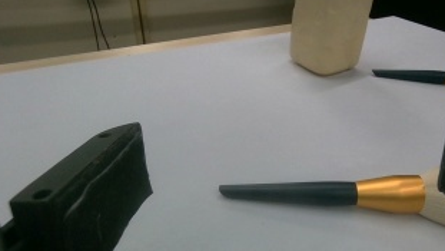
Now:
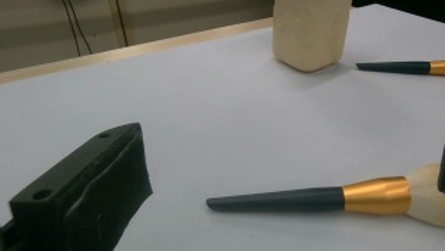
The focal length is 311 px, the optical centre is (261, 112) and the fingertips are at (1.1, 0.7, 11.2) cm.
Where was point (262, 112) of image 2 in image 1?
[277, 110]
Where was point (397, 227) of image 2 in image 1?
[409, 226]
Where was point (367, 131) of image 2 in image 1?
[381, 133]
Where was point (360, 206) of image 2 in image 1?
[373, 202]
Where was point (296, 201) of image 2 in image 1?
[309, 193]
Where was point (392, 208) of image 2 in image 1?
[405, 206]
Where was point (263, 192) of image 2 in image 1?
[276, 183]
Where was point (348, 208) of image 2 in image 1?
[360, 204]
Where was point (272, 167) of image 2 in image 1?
[285, 161]
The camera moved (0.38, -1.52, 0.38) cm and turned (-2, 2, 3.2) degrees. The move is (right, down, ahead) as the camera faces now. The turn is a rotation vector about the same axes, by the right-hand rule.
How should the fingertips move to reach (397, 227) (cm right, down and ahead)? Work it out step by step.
Same point in image 1: (409, 226)
Lens distortion: small
Without the rotation = (409, 226) rotated by (2, -2, -3.2) degrees = (400, 204)
Disparity in y = 204 − 227 = -23 px
Pixels from centre = 204 − 112 = 92 px
Depth = (focal length × move down − pixels from centre × move ahead) ÷ disparity = (311 × (-1.52) − 92 × 0.38) ÷ (-23) = (-472.72 − 34.96) ÷ (-23) = -507.68 ÷ (-23) = 22.1 cm
Right of the camera = (x − centre x) × depth ÷ focal length = (397 − 261) × 22.1 ÷ 311 = 9.7 cm
Down from the camera = (y − centre y) × depth ÷ focal length = (227 − 112) × 22.1 ÷ 311 = 8.2 cm
Offset = (right, down, depth) − fingertips = (9.7, 8.2, 22.1) − (1.1, 0.7, 11.2) = (8.6, 7.5, 10.9) cm
If I closed now, would that point be between the fingertips? no
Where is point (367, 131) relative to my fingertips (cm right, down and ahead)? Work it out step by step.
Same point in image 1: (381, 133)
Lens distortion: small
Without the rotation = (381, 133) rotated by (2, -2, -3.2) degrees = (369, 116)
Disparity in y = 116 − 131 = -15 px
Pixels from centre = 116 − 112 = 4 px
Depth = (focal length × move down − pixels from centre × move ahead) ÷ disparity = (311 × (-1.52) − 4 × 0.38) ÷ (-15) = (-472.72 − 1.52) ÷ (-15) = -474.24 ÷ (-15) = 31.6 cm
Right of the camera = (x − centre x) × depth ÷ focal length = (367 − 261) × 31.6 ÷ 311 = 10.8 cm
Down from the camera = (y − centre y) × depth ÷ focal length = (131 − 112) × 31.6 ÷ 311 = 1.9 cm
Offset = (right, down, depth) − fingertips = (10.8, 1.9, 31.6) − (1.1, 0.7, 11.2) = (9.7, 1.2, 20.4) cm
If I closed now, would that point be between the fingertips? no
